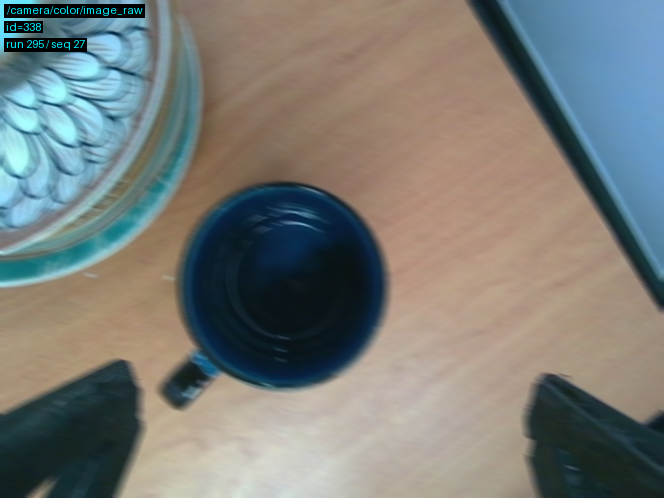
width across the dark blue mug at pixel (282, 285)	0.09 meters
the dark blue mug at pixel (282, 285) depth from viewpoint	0.25 meters
